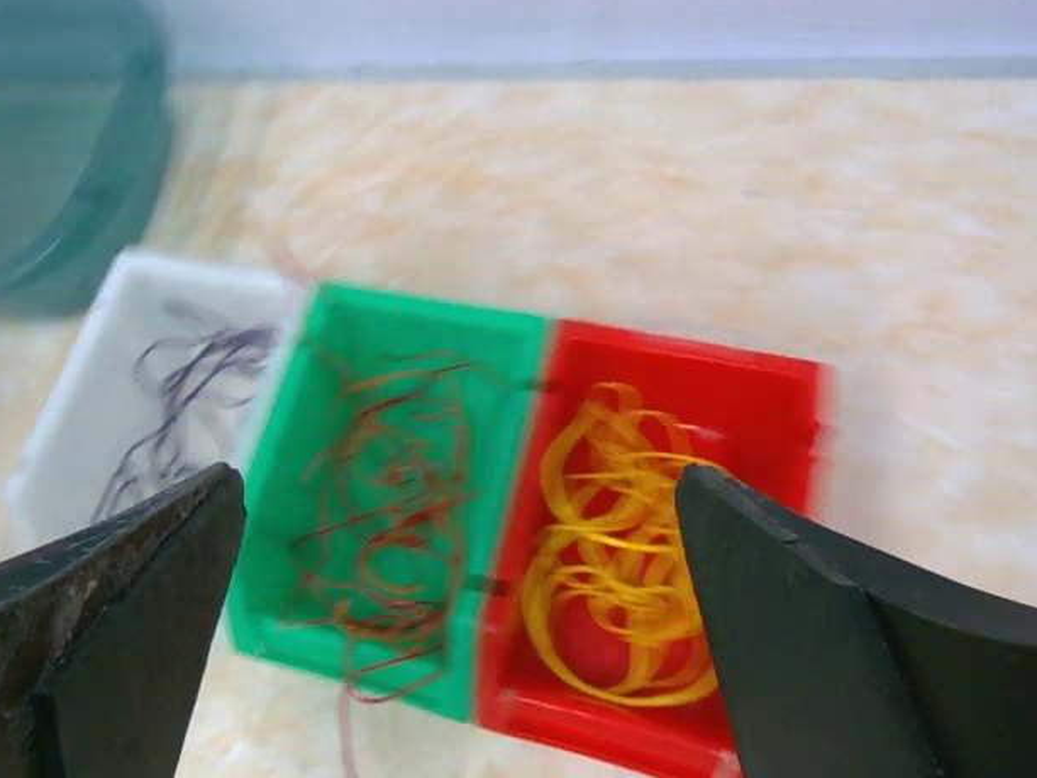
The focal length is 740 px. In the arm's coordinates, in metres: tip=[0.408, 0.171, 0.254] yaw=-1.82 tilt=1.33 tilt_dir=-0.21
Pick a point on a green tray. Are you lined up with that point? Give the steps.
Green tray: at (365, 324)
Where the gripper would land, going straight down: (548, 619)
Error right in the picture ≈ -0.083 m
Error up in the picture ≈ 0.138 m
Picture right, in the arm's axes = (cos(yaw), sin(yaw)) = (cos(-1.82), sin(-1.82)) = (-0.247, -0.969)
Picture up, in the arm's axes = (-sin(yaw), cos(yaw)) = (0.969, -0.247)
Move = error right × picture right + error up × picture up = -0.083 × (-0.247, -0.969) + 0.138 × (0.969, -0.247) = (0.154, 0.046) m
New position = tip + move = (0.408, 0.171) + (0.154, 0.046) = (0.562, 0.217) m
Distance to move = √(0.154² + 0.046²) = 0.161 m
Lined up (within 0.02 m)? 0.161 ≥ 0.02, so no
